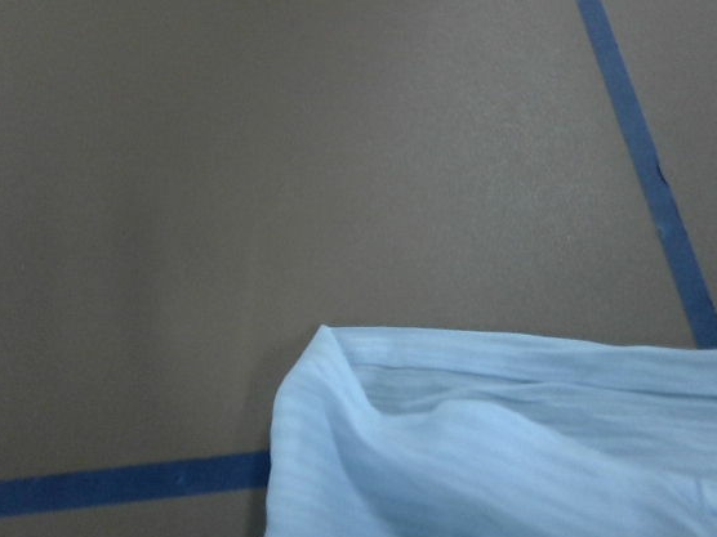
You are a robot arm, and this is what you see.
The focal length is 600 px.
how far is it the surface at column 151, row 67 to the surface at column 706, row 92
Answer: 8.3 in
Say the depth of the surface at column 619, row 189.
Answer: 8.4 in
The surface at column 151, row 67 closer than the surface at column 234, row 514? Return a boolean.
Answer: False
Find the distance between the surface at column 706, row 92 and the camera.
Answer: 9.0 in
